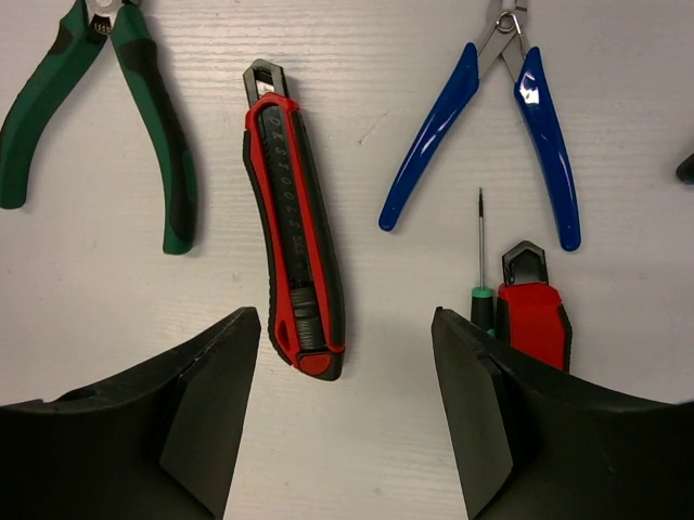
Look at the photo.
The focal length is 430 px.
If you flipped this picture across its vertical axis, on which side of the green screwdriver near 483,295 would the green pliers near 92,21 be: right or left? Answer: Right.
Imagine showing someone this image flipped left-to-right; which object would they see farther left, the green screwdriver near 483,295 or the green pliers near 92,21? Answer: The green screwdriver.
